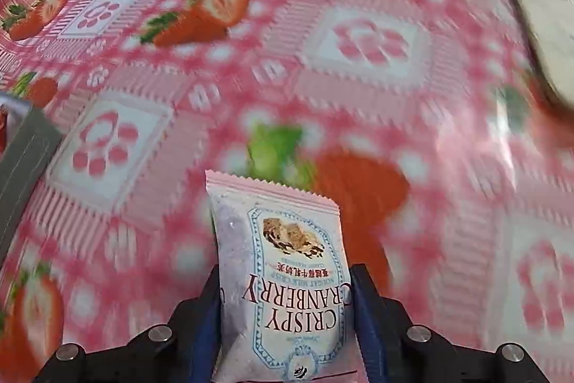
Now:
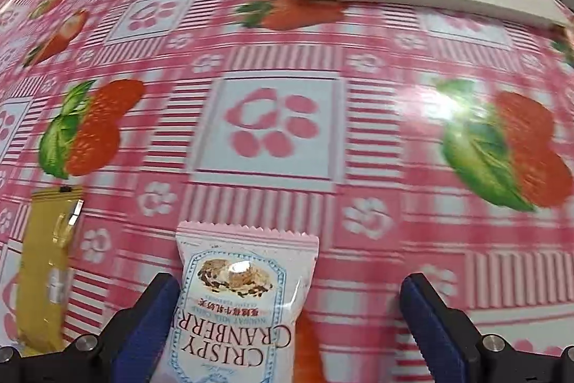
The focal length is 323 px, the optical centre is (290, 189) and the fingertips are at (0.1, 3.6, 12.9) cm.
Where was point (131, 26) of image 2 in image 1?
[344, 49]
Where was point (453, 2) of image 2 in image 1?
out of view
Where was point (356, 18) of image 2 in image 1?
out of view
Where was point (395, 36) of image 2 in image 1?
out of view
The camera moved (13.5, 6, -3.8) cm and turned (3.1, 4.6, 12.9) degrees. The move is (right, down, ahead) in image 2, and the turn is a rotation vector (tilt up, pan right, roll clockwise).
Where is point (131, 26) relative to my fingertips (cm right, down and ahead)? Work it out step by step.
In image 1: (344, 49)
Lens distortion: too large to triangulate
Depth ≈ 22.6 cm
Right of the camera ≈ -13.6 cm
Down from the camera ≈ -13.9 cm
Offset = (right, down, depth) - fingertips = (-13.6, -13.9, 22.6) - (0.1, 3.6, 12.9) = (-13.7, -17.5, 9.7) cm
Would the fingertips close on that exact spot? no
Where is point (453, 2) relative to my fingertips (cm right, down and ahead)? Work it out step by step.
In image 1: out of view, so can't triangulate
Depth ≈ 19.1 cm
Right of the camera ≈ 12.3 cm
Down from the camera ≈ -14.1 cm
Offset = (right, down, depth) - fingertips = (12.3, -14.1, 19.1) - (0.1, 3.6, 12.9) = (12.2, -17.7, 6.2) cm
Would the fingertips close on that exact spot? no
